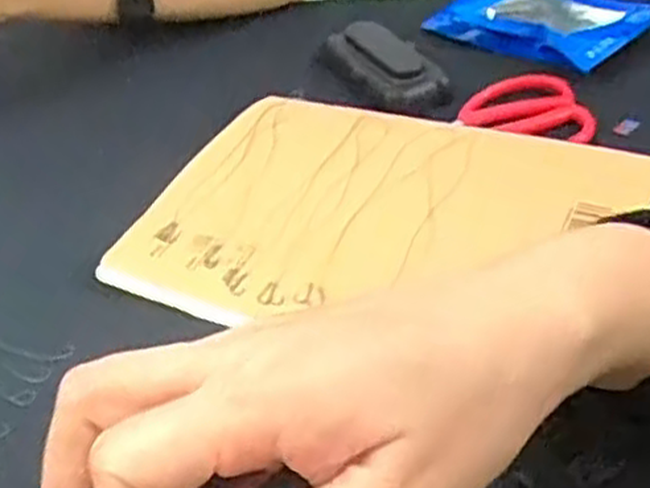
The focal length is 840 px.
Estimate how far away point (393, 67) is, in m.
0.573
